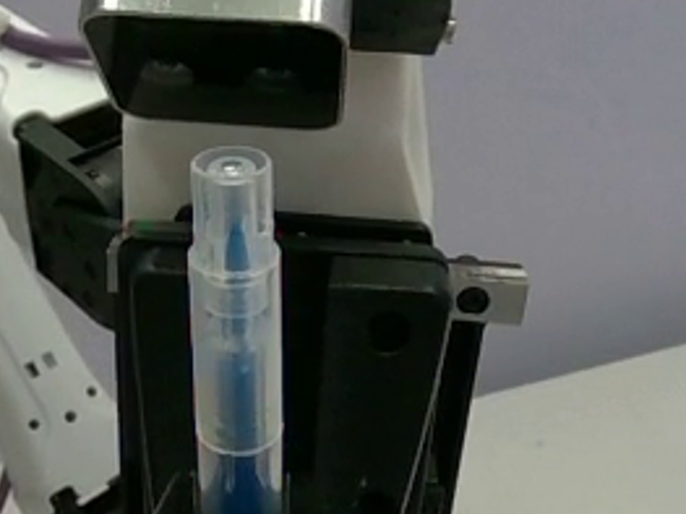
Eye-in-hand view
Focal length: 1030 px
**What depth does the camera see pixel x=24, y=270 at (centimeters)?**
50.1 centimeters

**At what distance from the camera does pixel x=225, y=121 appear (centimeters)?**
18.0 centimeters

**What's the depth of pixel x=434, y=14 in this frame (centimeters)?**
16.6 centimeters

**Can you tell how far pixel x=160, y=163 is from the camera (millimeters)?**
192 millimeters

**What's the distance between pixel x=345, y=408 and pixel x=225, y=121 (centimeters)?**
5.4 centimeters

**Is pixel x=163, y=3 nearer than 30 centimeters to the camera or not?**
yes

